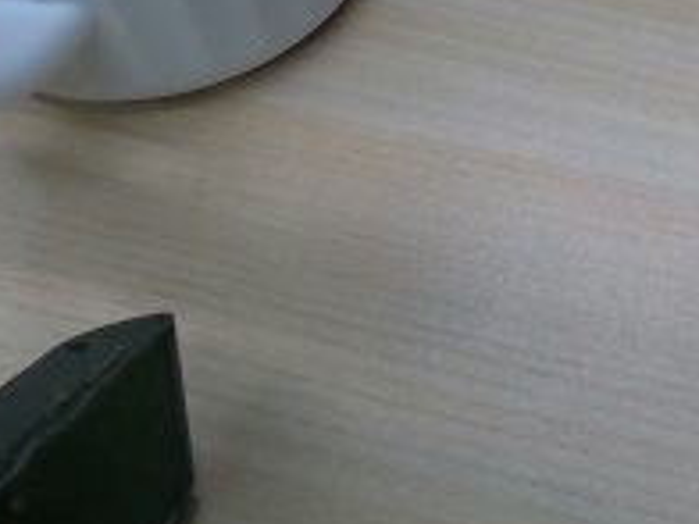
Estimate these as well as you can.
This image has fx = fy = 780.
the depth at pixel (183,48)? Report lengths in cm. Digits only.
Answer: 12.0
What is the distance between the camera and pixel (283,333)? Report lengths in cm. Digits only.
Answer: 11.1
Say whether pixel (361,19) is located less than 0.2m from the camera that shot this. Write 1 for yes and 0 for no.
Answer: 1
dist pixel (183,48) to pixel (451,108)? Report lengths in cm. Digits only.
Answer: 4.1
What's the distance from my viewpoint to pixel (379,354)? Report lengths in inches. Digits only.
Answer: 4.2
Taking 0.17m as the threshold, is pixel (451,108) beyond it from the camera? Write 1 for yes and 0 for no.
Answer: 0
